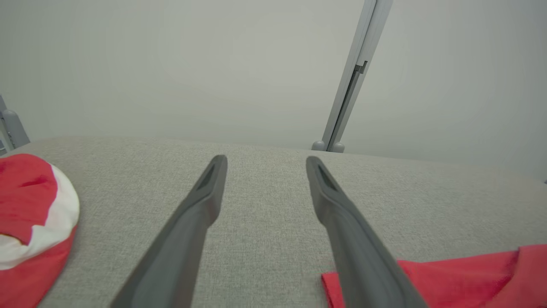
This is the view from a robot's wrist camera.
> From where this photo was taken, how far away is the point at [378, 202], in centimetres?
about 27.4 centimetres
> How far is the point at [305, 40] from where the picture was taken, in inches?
about 21.4 inches
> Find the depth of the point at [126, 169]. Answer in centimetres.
about 27.3 centimetres
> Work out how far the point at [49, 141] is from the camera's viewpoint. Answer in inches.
about 12.4 inches
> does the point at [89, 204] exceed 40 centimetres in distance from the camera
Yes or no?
no
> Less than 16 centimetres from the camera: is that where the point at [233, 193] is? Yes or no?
no
